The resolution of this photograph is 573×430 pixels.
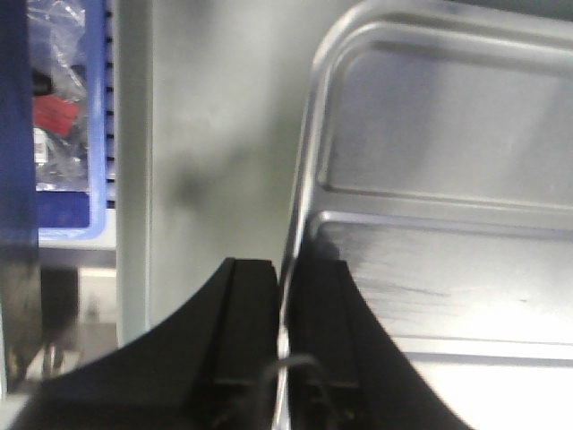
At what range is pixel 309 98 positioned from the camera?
0.120 m

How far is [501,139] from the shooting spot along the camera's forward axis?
125mm

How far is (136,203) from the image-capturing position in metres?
0.181

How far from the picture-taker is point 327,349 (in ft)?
0.264

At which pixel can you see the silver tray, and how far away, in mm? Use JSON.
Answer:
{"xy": [448, 178], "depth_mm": 127}

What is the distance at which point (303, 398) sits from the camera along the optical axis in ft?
0.258

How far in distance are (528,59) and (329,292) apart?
8.3 cm

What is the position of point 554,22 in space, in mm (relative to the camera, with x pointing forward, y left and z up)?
(118, -74, 46)

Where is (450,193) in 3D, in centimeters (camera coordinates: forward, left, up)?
(12.8, -5.0, 0.0)

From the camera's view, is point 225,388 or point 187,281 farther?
point 187,281

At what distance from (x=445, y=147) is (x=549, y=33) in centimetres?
4.0

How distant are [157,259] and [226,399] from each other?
0.412 ft

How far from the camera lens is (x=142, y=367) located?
0.067m

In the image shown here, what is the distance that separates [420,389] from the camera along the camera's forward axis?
70 millimetres

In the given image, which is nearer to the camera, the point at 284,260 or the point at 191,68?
the point at 284,260

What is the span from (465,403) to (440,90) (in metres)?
0.107

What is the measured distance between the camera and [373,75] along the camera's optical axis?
0.386 feet

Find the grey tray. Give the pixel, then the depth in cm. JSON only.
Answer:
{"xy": [425, 125], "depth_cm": 12.2}

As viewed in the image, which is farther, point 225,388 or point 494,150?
point 494,150
